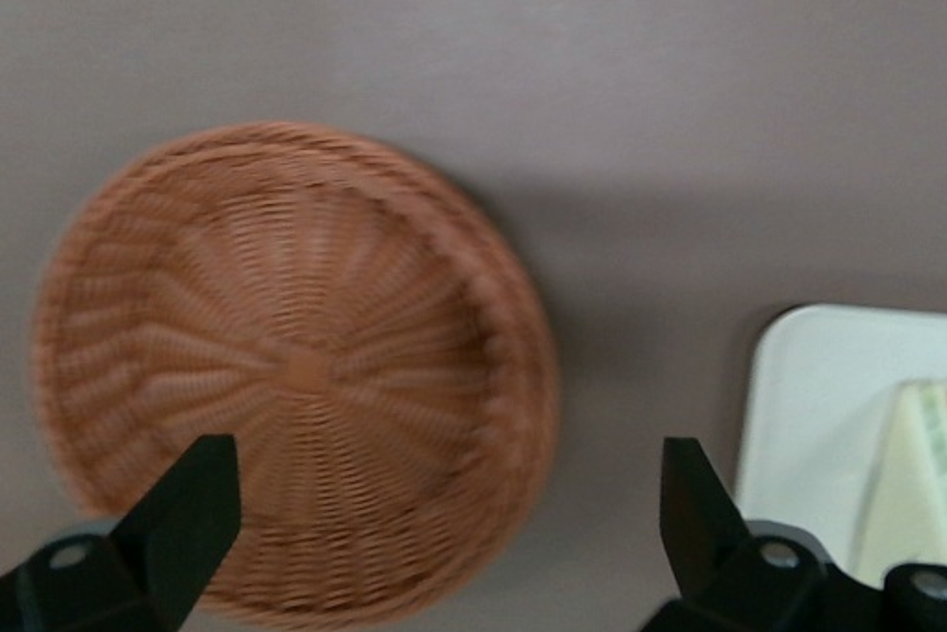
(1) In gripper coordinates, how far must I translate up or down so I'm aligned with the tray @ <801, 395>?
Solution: Down: 0.097 metres
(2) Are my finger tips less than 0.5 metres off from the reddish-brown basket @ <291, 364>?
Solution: Yes
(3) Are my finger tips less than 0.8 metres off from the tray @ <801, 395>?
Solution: Yes
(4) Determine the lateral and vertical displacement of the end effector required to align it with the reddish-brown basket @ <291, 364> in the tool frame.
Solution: Left: 0.117 metres and down: 0.080 metres
